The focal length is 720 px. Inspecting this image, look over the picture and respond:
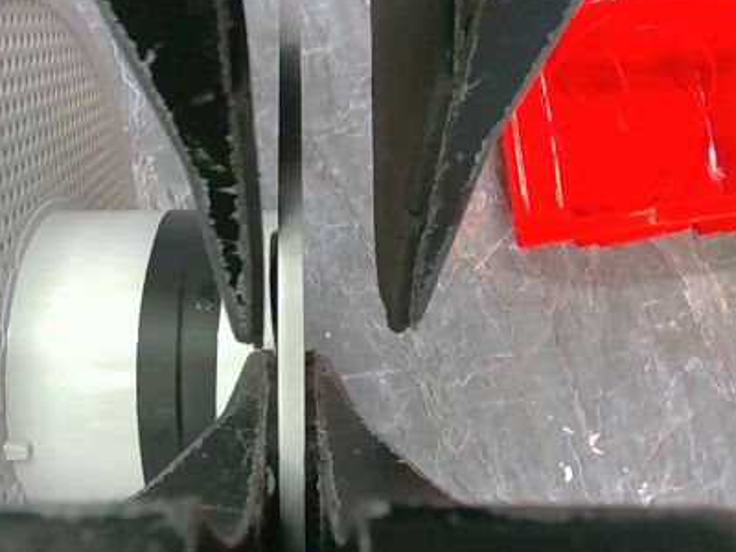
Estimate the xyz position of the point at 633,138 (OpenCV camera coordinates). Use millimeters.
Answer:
(160, -83, 451)

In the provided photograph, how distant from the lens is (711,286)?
45.9 cm

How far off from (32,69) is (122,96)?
200 millimetres

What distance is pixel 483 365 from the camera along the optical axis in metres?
0.39

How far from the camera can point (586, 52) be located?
1.309 feet

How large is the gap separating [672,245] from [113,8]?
439 mm

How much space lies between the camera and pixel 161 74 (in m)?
0.07

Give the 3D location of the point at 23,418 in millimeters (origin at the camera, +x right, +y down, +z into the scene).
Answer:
(-70, 29, 140)

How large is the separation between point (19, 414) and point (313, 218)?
0.796ft

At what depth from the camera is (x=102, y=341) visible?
14.2 centimetres

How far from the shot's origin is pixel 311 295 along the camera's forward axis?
1.194ft

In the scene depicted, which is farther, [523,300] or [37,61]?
[523,300]

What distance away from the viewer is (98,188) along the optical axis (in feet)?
0.64

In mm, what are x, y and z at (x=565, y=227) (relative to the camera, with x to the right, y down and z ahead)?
(98, -24, 368)

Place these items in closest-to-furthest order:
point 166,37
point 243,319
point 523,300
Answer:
1. point 166,37
2. point 243,319
3. point 523,300

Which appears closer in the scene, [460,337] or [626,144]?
[460,337]

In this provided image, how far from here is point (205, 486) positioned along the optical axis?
8.2 cm

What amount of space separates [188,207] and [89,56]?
6.33 inches

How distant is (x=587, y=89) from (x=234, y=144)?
397mm

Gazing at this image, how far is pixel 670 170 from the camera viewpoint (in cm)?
45.7

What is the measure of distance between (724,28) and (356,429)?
40.2cm

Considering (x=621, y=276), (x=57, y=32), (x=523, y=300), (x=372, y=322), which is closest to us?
(x=57, y=32)

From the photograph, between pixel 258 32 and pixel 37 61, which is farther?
pixel 258 32
